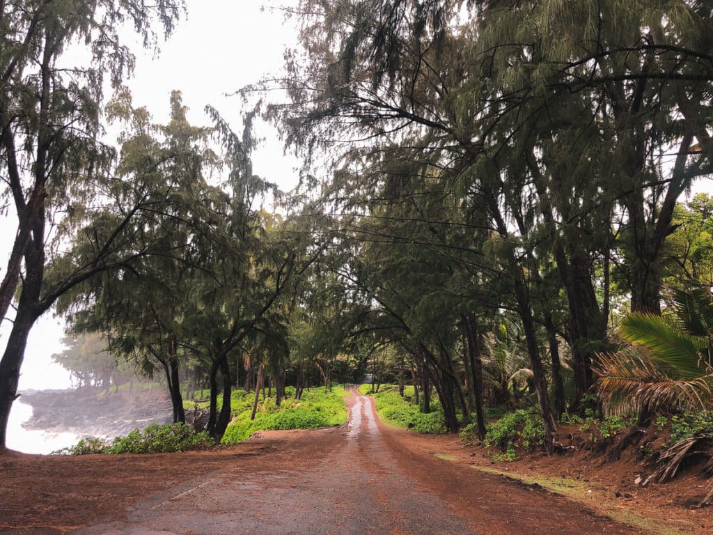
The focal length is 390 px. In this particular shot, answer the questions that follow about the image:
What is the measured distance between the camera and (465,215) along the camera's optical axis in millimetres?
8062

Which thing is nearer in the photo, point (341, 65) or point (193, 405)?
point (341, 65)

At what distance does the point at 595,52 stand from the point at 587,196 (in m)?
2.13

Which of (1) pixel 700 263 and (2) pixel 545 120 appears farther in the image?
(1) pixel 700 263

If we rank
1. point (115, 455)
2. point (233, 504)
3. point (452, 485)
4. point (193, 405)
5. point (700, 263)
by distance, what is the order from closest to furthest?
point (233, 504), point (452, 485), point (115, 455), point (700, 263), point (193, 405)

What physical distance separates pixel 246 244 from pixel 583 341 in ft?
26.9

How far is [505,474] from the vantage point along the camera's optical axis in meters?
7.21

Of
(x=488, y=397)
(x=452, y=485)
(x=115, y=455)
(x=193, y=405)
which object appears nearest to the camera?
(x=452, y=485)

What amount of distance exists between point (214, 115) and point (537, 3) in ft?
25.8

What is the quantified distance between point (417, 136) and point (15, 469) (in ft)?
28.1

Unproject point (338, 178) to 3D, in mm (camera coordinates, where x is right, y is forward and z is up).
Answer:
(-388, 8547, 1941)

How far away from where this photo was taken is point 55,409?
2510 inches

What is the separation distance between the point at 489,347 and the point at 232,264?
1258cm

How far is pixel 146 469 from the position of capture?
6020 mm

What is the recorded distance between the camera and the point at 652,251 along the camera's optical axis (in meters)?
6.67

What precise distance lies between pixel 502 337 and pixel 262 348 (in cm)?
933

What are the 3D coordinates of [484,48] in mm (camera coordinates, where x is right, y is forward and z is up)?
(1334, 4082, 2286)

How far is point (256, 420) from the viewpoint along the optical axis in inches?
832

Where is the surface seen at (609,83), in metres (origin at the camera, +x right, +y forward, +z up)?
(3.45, 5.32, 2.50)

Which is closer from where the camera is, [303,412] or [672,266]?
[672,266]

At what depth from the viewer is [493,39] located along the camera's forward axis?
3.93 meters

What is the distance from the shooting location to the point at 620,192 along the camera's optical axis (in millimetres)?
5176

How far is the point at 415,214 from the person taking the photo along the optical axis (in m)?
9.48
